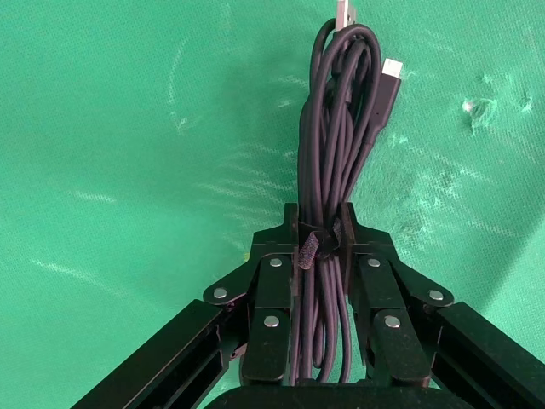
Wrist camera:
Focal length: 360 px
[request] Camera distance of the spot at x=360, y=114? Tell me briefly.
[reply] I'd estimate 5.8 in.
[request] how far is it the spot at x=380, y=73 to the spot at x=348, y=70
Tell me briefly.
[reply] My estimate is 0.6 in.
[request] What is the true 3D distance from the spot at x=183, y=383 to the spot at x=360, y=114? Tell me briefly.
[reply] Just about 4.5 in.
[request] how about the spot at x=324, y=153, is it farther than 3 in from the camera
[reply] Yes.
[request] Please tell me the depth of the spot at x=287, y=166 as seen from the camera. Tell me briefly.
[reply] That's 7.1 in.
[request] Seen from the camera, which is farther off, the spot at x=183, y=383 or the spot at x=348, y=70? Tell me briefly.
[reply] The more distant is the spot at x=348, y=70.
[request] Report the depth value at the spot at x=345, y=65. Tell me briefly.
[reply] I'd estimate 5.5 in.
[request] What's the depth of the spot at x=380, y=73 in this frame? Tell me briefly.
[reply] About 5.7 in.
